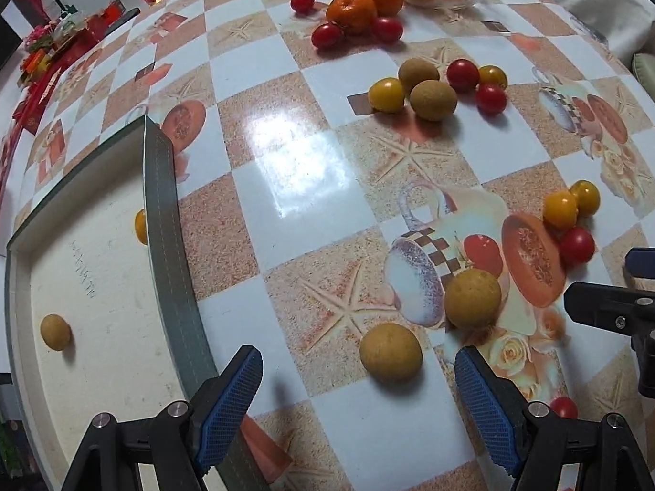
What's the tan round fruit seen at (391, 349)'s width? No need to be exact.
My estimate is 1 inch.
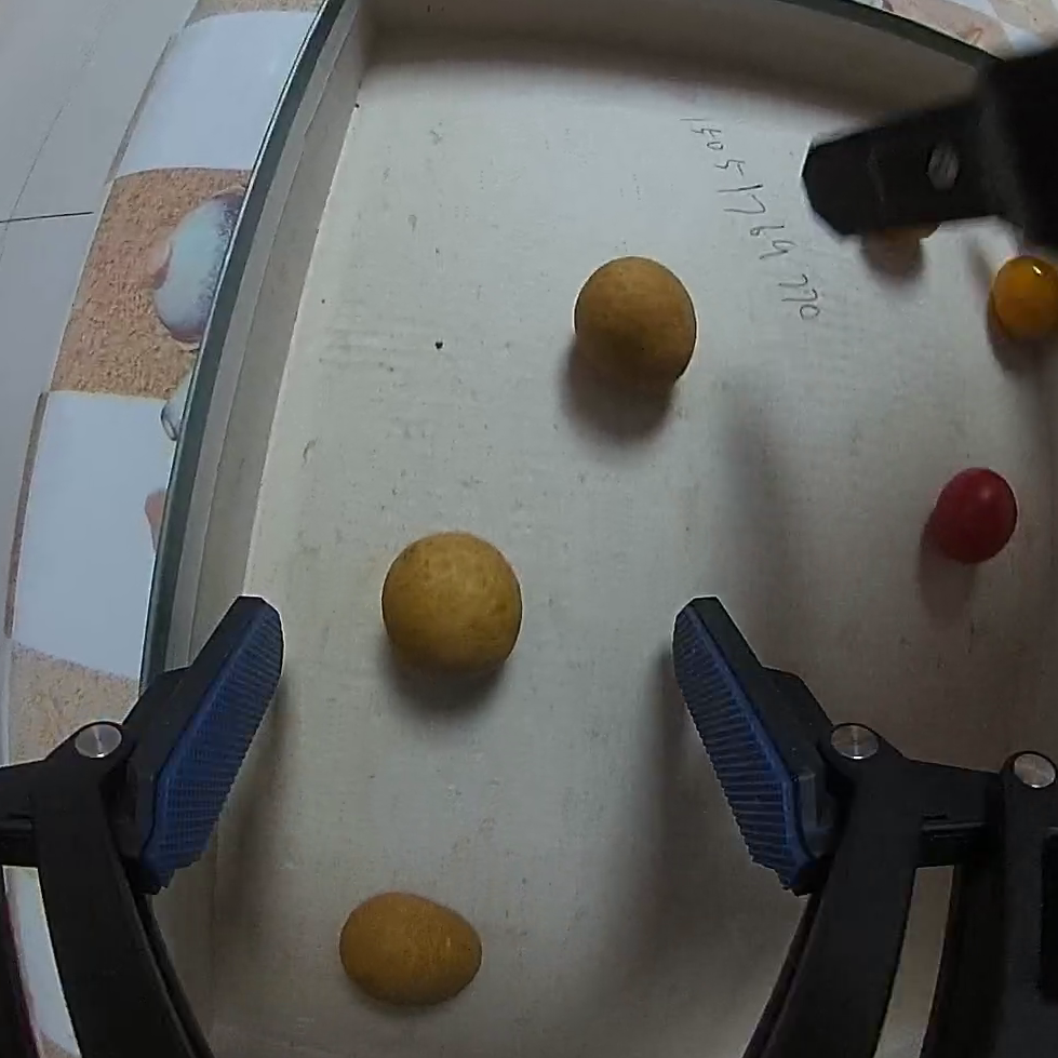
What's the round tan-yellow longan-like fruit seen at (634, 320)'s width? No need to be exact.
My estimate is 1 inch.
